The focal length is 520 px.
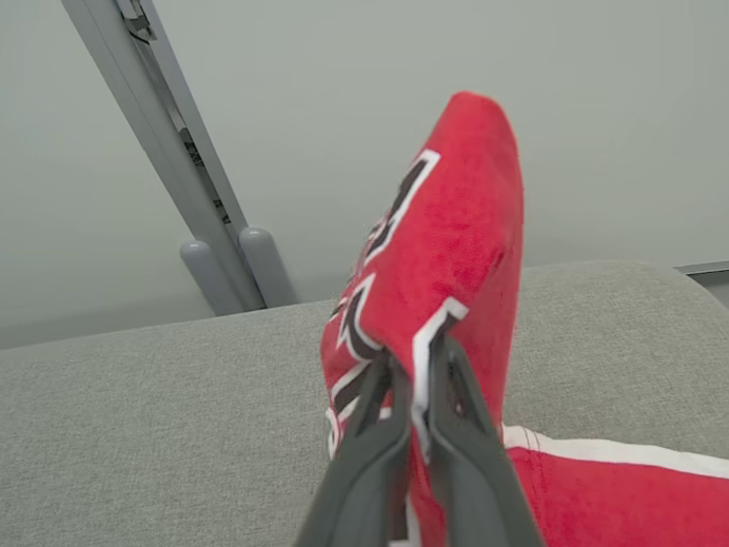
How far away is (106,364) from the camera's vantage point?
381mm

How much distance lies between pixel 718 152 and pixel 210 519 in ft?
2.116

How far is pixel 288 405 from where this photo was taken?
12.86 inches

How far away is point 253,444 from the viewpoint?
31.2 cm

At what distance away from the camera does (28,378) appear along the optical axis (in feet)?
1.264

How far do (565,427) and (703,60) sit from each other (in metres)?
0.440

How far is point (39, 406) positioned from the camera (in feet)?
1.192

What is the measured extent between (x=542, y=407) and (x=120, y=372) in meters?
0.279

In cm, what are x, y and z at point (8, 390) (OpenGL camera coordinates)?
(-24.5, -8.1, -38.0)

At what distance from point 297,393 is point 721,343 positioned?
265mm

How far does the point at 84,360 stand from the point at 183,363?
78 mm

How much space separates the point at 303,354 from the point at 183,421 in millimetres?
82

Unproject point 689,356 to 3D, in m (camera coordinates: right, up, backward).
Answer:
(0.198, -0.051, -0.299)

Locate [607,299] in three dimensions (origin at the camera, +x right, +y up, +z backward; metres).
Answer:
(0.166, -0.018, -0.342)

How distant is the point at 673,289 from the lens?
341 millimetres

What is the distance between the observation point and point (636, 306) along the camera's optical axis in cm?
33.4

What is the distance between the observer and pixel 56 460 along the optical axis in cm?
32.9

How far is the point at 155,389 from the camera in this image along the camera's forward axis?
35.5 centimetres
